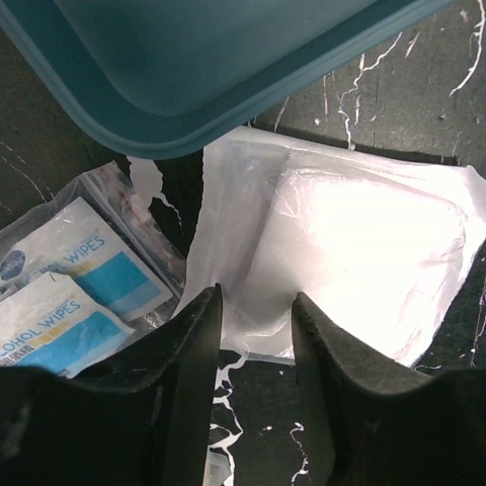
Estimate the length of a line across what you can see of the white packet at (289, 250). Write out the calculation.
Actual size ≈ 10.9 cm
Endpoints: (194, 234), (463, 281)
Size in the image = √((463 - 194)² + (281 - 234)²) = 273 px
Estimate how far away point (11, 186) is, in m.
0.131
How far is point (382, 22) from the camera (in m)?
0.089
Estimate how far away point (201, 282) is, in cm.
15.0
